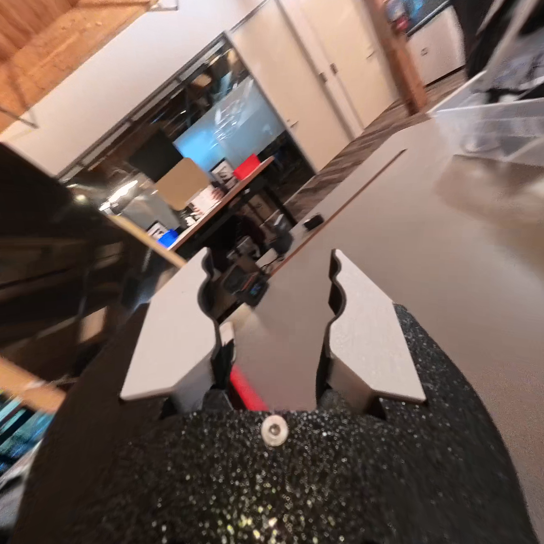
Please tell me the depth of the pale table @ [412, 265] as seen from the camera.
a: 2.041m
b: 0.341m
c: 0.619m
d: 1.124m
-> b: 0.341m
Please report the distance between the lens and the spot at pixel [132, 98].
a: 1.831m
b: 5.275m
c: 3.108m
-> c: 3.108m
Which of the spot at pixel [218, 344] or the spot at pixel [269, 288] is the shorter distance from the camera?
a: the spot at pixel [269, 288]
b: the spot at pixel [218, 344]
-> b: the spot at pixel [218, 344]
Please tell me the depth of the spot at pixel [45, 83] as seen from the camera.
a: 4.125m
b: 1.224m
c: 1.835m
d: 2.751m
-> d: 2.751m
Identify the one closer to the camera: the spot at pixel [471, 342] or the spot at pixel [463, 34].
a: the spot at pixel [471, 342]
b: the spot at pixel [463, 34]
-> a: the spot at pixel [471, 342]
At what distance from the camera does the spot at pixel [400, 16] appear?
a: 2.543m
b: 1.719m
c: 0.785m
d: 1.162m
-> a: 2.543m
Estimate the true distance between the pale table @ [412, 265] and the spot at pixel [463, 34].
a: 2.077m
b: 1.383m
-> a: 2.077m
